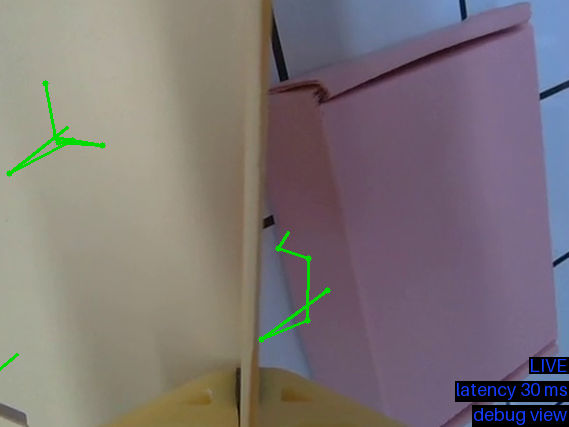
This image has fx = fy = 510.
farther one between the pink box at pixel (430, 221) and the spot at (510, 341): The spot at (510, 341).
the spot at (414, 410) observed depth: 0.20 meters.
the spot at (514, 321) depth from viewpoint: 0.22 meters.
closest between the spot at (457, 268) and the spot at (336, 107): The spot at (336, 107).
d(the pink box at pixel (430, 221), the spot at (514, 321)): 0.07 meters.
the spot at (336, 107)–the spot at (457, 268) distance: 0.08 meters.
